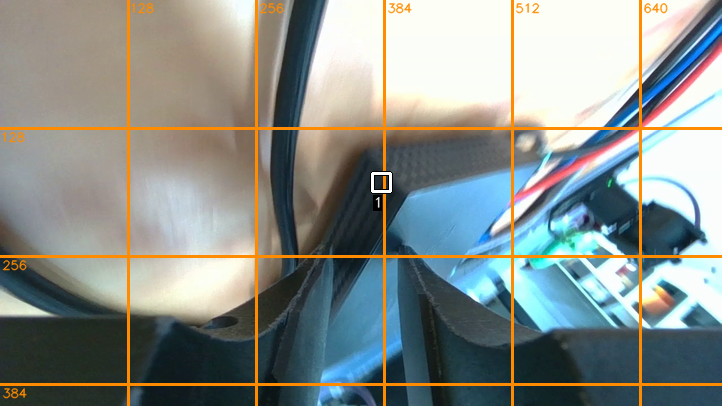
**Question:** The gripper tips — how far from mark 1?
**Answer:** 3 centimetres

